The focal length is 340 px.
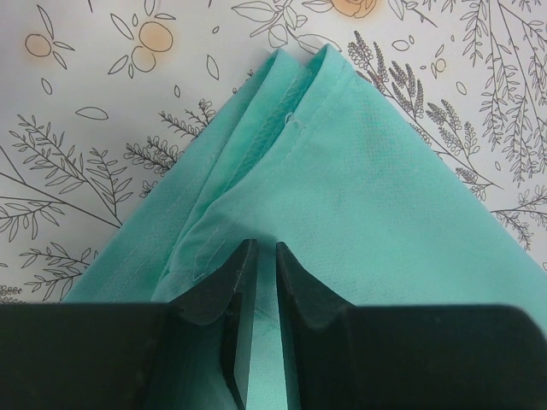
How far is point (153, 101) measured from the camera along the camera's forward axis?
13.4 centimetres

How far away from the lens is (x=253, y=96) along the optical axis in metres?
0.143

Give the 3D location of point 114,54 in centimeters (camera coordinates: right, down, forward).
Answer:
(-5.9, -5.9, 12.8)

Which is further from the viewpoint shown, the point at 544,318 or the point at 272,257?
the point at 544,318

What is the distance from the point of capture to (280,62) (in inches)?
5.51

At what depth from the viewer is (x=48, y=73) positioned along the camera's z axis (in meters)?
0.124

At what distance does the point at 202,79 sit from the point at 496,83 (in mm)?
147

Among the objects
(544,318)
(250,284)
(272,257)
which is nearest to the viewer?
(250,284)

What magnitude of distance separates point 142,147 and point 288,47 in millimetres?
75

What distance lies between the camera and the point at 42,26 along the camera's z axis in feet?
0.399

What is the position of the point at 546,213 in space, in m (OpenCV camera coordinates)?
(0.160, 0.003, 0.190)

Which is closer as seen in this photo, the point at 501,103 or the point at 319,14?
the point at 319,14

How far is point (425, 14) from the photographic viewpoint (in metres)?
0.154

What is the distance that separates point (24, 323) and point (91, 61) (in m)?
0.124

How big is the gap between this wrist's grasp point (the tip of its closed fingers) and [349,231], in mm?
45

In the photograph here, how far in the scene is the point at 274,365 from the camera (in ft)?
0.545

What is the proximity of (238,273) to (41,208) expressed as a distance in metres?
0.087

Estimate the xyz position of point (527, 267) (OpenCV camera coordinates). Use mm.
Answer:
(150, 34, 190)

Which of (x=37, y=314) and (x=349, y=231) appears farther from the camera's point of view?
(x=349, y=231)

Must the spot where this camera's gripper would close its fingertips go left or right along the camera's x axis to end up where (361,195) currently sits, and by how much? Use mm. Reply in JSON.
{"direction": "right", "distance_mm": 47}

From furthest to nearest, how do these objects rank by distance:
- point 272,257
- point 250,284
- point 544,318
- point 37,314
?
point 544,318
point 272,257
point 250,284
point 37,314

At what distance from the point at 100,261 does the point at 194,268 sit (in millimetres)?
39

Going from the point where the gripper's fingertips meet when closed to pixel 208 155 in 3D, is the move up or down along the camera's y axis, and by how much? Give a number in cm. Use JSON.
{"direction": "up", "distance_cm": 4.0}

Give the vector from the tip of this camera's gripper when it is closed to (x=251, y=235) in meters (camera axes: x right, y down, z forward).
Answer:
(-0.006, -0.006, 0.004)

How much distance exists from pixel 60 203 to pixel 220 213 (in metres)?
0.063

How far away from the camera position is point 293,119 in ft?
0.478

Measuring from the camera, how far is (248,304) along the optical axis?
4.63 inches
